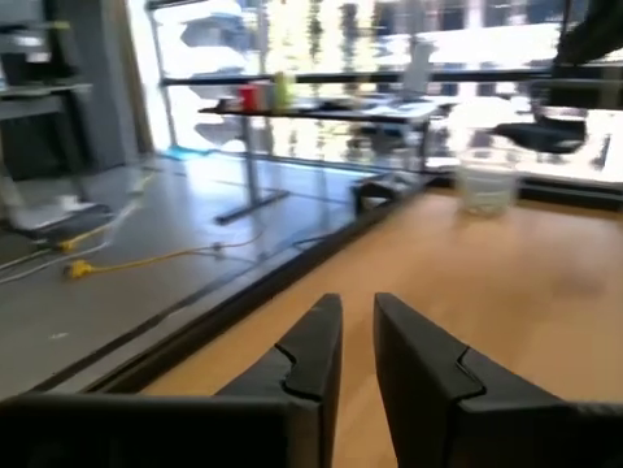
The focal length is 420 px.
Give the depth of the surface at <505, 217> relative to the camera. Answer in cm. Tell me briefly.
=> Along the camera's viewing axis, the surface at <505, 217> is 64.6 cm out.
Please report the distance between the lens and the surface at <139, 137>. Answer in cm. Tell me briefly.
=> From the lens, the surface at <139, 137> is about 423.1 cm away.
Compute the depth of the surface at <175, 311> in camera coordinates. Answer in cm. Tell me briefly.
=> The range from the camera to the surface at <175, 311> is 192.6 cm.
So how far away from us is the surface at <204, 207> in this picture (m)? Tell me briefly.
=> From the viewpoint of this photo, the surface at <204, 207> is 3.223 m away.
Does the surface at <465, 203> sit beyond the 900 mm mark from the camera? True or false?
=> false
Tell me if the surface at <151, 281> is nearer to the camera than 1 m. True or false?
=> false
